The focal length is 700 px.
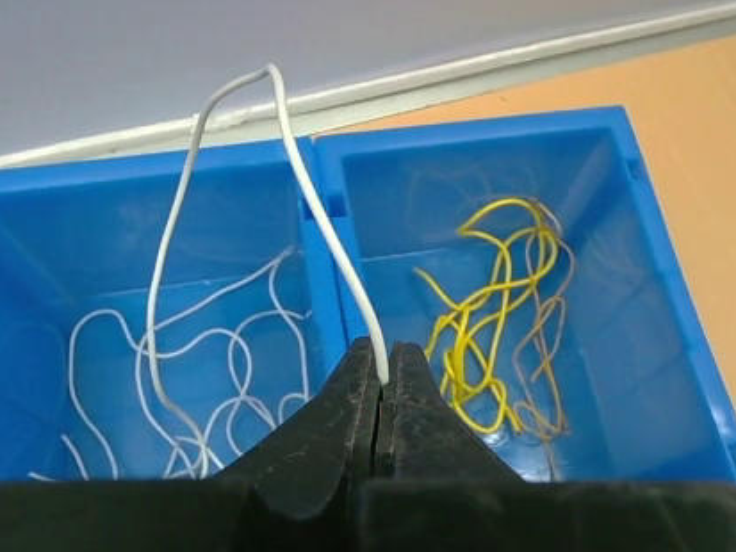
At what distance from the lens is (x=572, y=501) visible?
3.4 cm

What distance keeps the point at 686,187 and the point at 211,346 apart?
318 mm

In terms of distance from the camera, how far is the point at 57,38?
37.1 cm

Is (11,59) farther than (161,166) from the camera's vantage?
Yes

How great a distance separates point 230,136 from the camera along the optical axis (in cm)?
45.9

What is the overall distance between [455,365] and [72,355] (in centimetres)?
20.0

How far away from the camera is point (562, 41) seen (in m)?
0.496

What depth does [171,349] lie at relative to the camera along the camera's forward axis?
38.2 centimetres

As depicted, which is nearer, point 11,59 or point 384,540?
point 384,540

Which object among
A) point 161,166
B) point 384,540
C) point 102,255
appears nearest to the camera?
point 384,540

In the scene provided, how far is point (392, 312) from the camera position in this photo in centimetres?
39.4

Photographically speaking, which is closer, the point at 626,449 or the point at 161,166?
the point at 161,166

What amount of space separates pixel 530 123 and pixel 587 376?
0.478ft

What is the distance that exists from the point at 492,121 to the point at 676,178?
0.196m

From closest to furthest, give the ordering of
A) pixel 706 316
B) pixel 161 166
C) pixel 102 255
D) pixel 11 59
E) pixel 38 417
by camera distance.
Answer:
pixel 161 166 → pixel 38 417 → pixel 102 255 → pixel 11 59 → pixel 706 316

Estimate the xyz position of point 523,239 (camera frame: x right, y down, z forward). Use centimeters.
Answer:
(9.1, -2.1, 40.1)

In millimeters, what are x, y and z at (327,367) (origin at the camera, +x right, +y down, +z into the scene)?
(-16, 36, 274)

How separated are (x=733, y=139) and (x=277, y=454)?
1.567 ft

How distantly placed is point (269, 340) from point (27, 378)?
4.68 inches

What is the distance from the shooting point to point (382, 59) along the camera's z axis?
0.464m

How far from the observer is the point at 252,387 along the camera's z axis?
0.375 metres

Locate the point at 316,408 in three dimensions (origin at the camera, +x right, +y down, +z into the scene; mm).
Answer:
(-8, 20, 104)

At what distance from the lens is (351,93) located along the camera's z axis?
0.471 metres
